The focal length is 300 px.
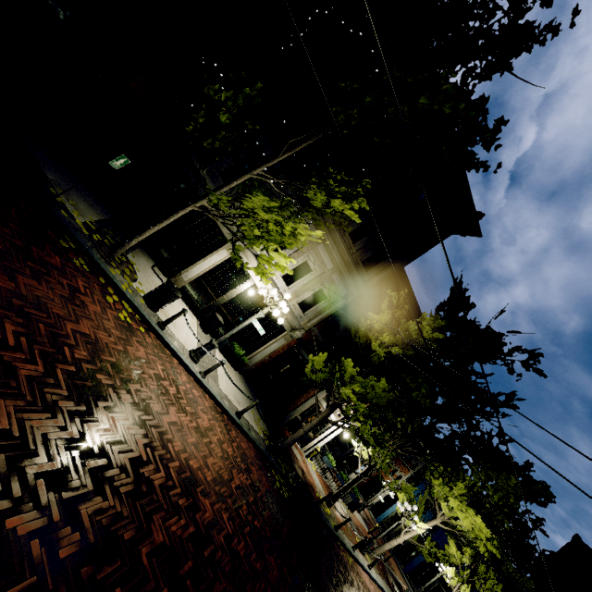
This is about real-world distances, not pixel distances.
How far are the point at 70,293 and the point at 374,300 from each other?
43.8ft

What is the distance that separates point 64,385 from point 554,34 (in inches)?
365

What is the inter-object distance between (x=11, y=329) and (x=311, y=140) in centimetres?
792

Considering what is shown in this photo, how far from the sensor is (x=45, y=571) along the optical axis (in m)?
2.69

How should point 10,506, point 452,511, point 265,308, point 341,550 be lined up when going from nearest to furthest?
point 10,506, point 265,308, point 341,550, point 452,511

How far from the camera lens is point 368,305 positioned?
15922 mm

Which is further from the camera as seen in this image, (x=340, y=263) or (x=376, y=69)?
(x=340, y=263)

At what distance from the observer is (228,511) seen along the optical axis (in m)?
6.15

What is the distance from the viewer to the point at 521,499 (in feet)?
50.7

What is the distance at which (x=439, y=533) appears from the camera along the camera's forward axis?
3023cm

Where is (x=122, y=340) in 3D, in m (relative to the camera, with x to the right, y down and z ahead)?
(-3.72, 0.96, 6.35)

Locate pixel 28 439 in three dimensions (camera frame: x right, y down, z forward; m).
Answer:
(-2.94, 1.58, 3.25)

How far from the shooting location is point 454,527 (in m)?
16.8

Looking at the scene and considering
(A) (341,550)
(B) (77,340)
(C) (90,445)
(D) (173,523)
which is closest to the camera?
(C) (90,445)

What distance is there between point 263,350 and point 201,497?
28.4ft

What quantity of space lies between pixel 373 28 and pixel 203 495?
733cm

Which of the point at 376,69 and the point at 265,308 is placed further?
the point at 265,308

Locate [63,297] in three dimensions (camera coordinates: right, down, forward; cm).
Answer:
(-421, 3, 536)

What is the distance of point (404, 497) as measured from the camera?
55.3ft

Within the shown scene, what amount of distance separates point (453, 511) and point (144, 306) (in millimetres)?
18329

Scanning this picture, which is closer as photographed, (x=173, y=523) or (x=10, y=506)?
(x=10, y=506)

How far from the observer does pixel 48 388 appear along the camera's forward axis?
3.88m

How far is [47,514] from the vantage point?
2.98 meters
